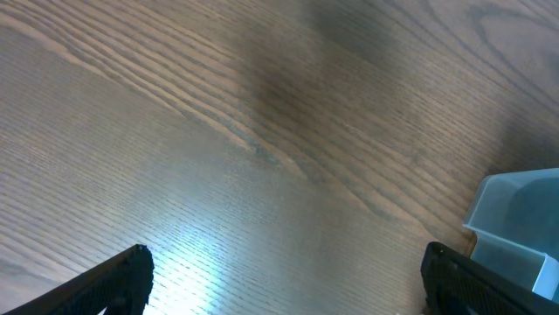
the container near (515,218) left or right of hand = right
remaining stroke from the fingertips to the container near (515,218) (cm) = 11.7
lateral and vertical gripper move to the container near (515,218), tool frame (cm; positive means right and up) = 19.4, -7.5
